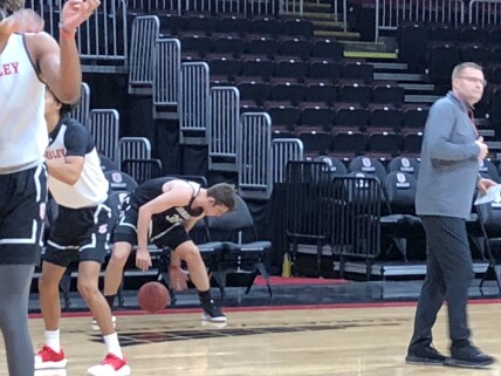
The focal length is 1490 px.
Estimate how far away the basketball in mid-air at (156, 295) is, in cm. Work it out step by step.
Edges: (137, 297), (170, 297)
Actual span ~ 22.8 cm
Span in pixels = 170 - 137 = 33 px
Distance from the camera = focal length * actual span / span in pixels = 1490 * 22.8 / 33 = 1029.5 cm
